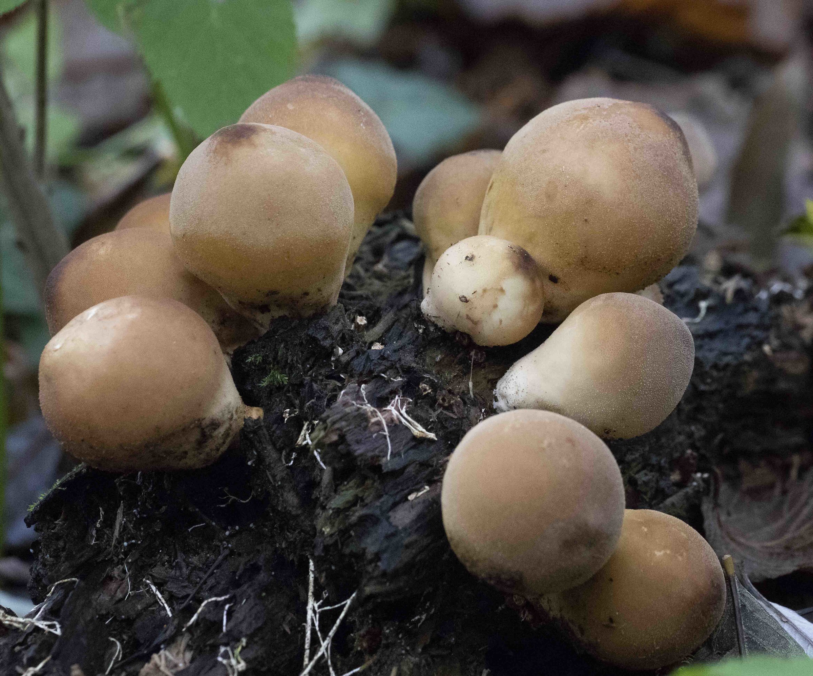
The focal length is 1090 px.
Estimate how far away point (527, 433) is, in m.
0.15
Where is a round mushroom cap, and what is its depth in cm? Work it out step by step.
Position in the image: (595, 198)
Opposite edges: (515, 243), (685, 142)
Size in pixels = √((685 − 515)² + (243 − 142)²) = 198 px
Physical size ≈ 3.1 cm
Depth = focal length × physical size ÷ size in pixels = 1090 × 3.1 ÷ 198 = 17.1 cm
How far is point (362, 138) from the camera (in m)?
0.18
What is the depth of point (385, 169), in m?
0.19
